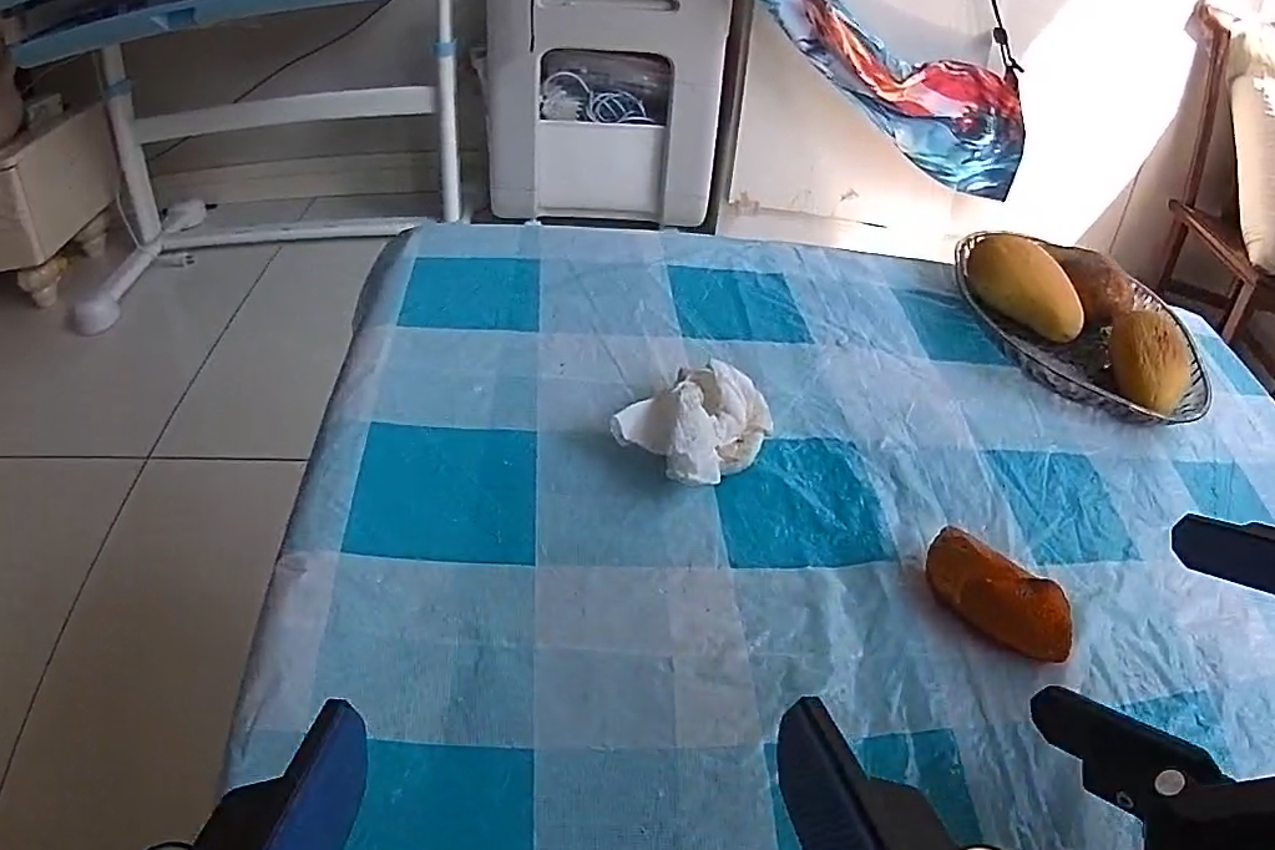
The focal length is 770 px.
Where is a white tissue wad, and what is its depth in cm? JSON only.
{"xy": [712, 424], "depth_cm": 23.4}
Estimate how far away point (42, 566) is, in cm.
74.0
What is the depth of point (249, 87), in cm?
117.8
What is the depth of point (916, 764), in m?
0.173
